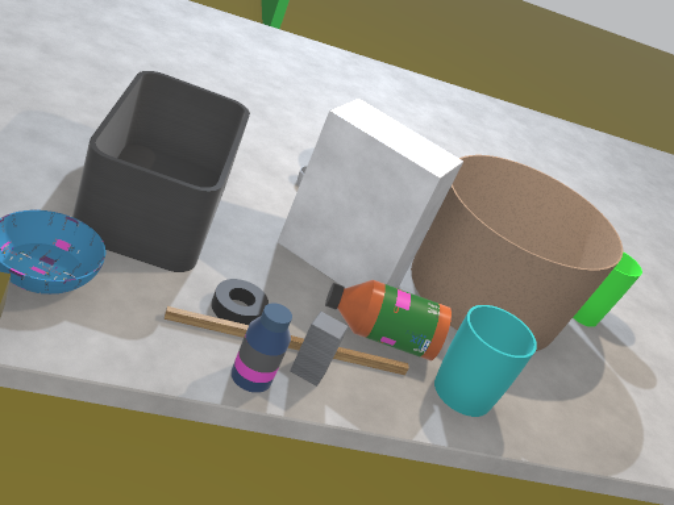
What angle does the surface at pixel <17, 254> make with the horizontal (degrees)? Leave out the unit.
1
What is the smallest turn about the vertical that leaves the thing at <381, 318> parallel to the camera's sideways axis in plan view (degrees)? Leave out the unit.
6
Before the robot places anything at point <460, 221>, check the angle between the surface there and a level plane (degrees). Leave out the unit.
86
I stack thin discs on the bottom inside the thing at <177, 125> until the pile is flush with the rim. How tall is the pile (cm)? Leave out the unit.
11
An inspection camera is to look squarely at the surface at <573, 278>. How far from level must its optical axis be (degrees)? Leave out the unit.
4
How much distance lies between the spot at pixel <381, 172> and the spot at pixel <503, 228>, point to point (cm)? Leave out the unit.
33
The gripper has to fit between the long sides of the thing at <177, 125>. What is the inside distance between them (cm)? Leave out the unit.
14
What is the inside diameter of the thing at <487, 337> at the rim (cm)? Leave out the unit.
8
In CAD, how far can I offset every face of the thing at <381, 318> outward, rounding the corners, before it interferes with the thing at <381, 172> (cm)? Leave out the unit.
2
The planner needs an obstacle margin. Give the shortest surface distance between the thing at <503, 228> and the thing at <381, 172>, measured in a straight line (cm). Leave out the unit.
1
